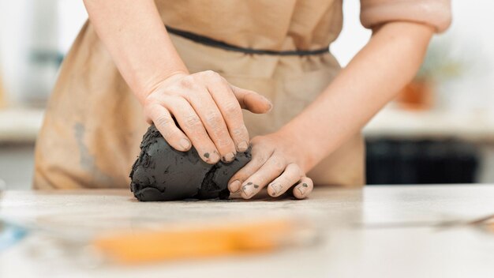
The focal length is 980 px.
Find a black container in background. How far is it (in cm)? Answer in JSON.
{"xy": [421, 162], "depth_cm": 348.2}
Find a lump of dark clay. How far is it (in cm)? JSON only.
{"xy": [179, 172], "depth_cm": 130.8}
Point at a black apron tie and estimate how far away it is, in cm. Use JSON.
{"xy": [242, 49], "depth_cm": 158.7}
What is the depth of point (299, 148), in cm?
144.8
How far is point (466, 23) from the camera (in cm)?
388.3
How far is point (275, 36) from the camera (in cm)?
158.2
